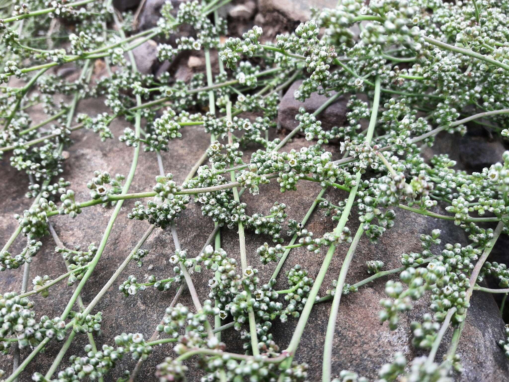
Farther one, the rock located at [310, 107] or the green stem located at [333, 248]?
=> the rock
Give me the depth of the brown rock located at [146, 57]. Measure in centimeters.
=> about 19.4 cm
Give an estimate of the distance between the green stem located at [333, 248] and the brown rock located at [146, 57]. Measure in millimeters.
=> about 118 mm
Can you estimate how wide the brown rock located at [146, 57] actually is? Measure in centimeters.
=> about 1.3 cm
